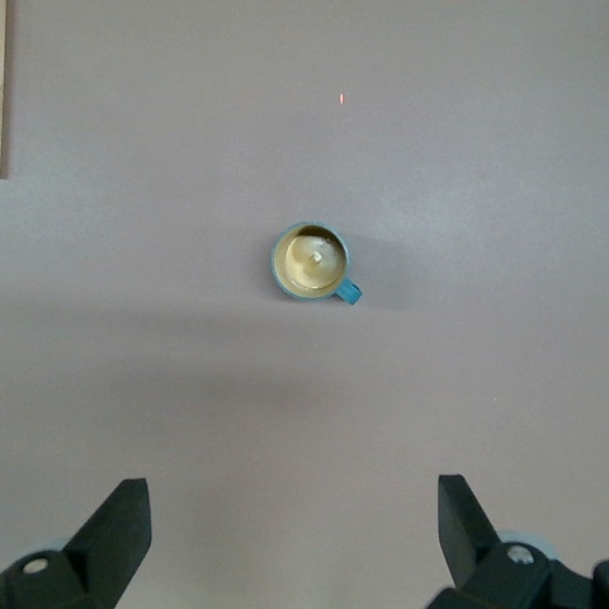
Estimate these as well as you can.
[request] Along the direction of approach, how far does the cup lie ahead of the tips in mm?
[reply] 442 millimeters
